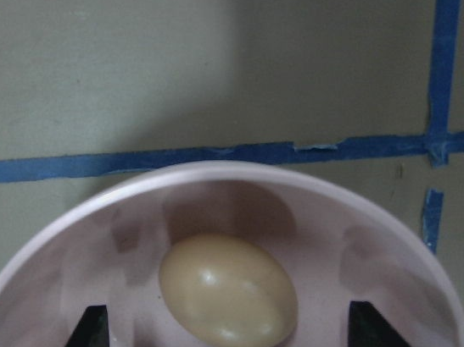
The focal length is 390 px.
Give me the depth of the egg.
14.6 centimetres.
Lining up with the egg — what's the left/right and up/down move for the gripper?
Right by 0.0 centimetres; up by 1.5 centimetres.
